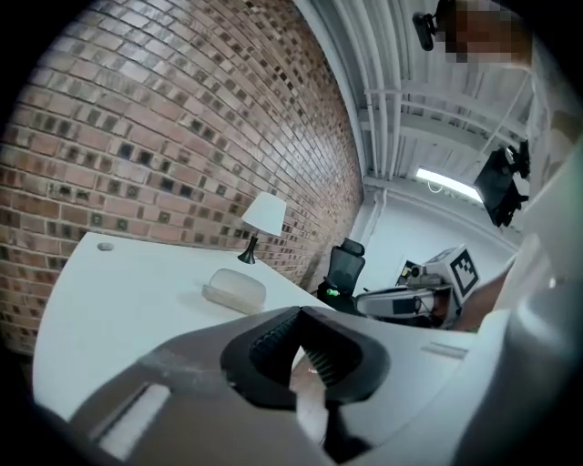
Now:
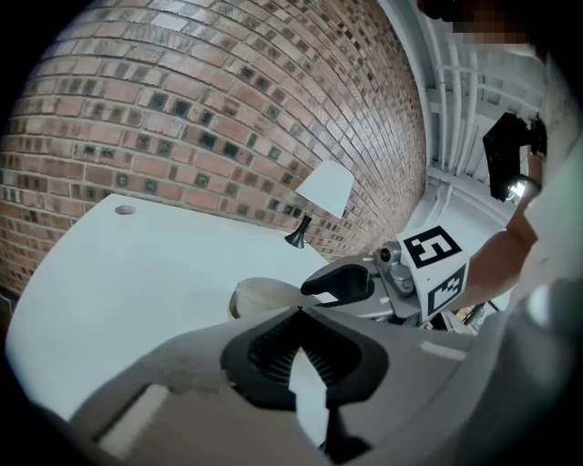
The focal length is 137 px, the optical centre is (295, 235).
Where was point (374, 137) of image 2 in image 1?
[306, 164]
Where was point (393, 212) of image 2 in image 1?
[335, 221]
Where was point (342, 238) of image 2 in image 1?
[292, 250]
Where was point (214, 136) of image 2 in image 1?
[172, 180]
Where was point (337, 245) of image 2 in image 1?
[288, 257]
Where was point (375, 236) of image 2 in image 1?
[323, 243]
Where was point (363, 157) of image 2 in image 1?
[297, 182]
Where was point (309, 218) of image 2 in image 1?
[255, 239]
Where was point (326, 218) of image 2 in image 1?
[272, 236]
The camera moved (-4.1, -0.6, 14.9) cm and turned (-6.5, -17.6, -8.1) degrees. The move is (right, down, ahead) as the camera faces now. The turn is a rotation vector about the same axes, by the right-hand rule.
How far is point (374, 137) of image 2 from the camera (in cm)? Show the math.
Same point in image 1: (306, 164)
Lens distortion: too large to triangulate
Depth ≈ 65.5 cm
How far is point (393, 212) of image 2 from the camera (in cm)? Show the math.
Same point in image 1: (335, 221)
Lens distortion: too large to triangulate
Depth ≈ 143.0 cm
